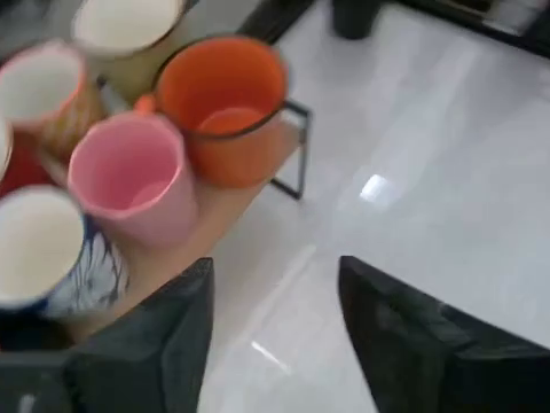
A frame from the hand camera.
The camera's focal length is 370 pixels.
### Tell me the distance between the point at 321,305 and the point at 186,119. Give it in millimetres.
around 274 mm

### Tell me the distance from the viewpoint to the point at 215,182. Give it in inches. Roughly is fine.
around 14 in

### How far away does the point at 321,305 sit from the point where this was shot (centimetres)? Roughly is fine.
around 46 cm

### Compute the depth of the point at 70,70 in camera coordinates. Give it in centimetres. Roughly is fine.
around 30 cm

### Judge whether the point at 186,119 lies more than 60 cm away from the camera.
no

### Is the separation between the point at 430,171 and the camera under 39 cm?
no

